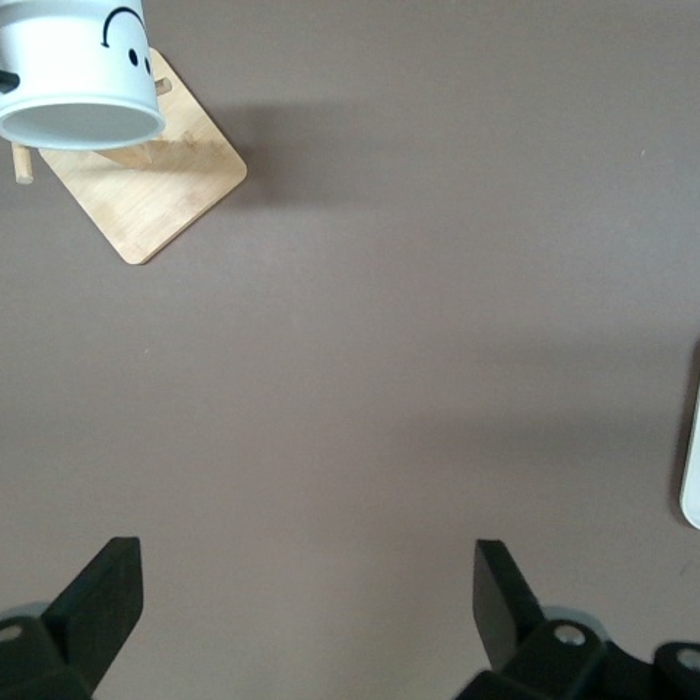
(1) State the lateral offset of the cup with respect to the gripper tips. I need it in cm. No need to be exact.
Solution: 13 to the left
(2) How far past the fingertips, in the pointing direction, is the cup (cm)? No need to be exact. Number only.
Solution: 14
